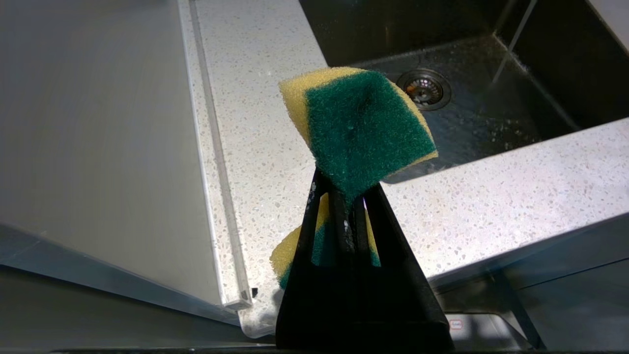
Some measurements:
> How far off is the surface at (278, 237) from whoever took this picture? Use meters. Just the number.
0.309
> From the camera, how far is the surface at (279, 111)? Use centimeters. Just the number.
38.7
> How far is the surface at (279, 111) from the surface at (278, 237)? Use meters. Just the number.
0.159
